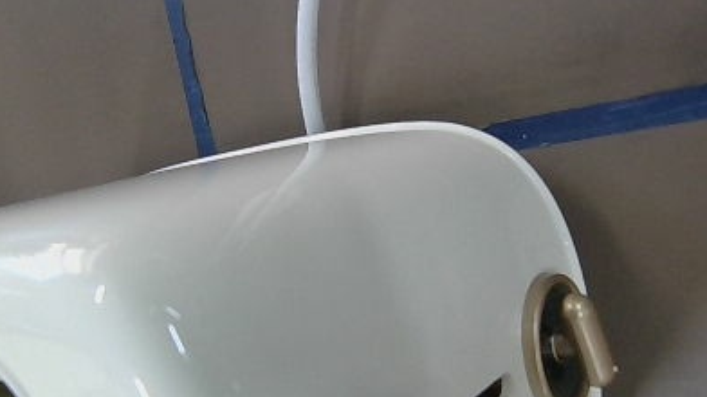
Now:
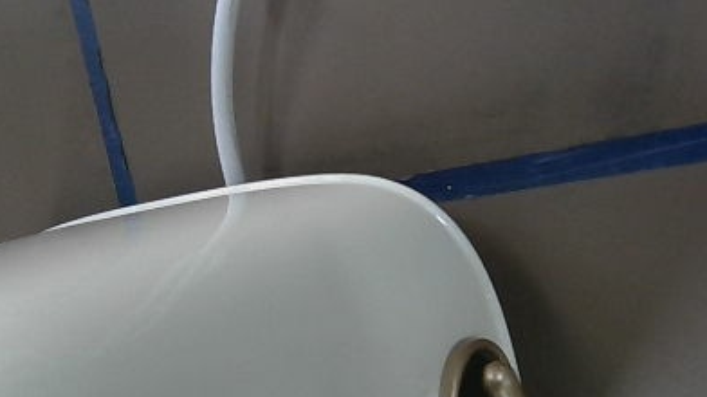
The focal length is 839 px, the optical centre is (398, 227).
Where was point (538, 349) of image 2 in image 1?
[607, 290]
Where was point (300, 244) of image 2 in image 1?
[395, 177]
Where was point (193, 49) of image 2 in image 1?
[276, 7]
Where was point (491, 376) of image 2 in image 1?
[570, 306]
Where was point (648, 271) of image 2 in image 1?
out of view
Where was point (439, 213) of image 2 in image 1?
[515, 156]
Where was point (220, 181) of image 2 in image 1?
[301, 130]
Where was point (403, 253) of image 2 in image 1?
[486, 191]
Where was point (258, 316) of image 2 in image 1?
[366, 235]
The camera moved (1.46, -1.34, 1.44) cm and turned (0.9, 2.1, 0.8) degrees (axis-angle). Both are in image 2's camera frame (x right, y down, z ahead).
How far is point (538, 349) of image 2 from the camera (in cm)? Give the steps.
In image 1: (607, 290)
Lens distortion: small
Corrected for the turn = (607, 290) rotated by (-0.9, -2.1, -0.8) degrees = (576, 300)
Parallax in y = 300 - 349 = -49 px
Pixels from centre = 300 - 227 = 73 px
Depth = (focal length * move down - pixels from centre * move ahead) / parallax = (839 * (-1.34) - 73 * 1.44) / (-49) = (-1124.26 - 105.12) / (-49) = -1229.38 / (-49) = 25.1 cm
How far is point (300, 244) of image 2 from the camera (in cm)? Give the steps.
In image 1: (395, 177)
Lens distortion: small
Corrected for the turn = (395, 177) rotated by (-0.9, -2.1, -0.8) degrees = (364, 190)
Parallax in x = 364 - 300 = 64 px
Pixels from centre = 364 - 398 = -34 px
Depth = (focal length * move right - pixels from centre * move ahead) / parallax = (839 * 1.46 - (-34) * 1.44) / 64 = (1224.94 - (-48.96)) / 64 = 1273.9 / 64 = 19.9 cm
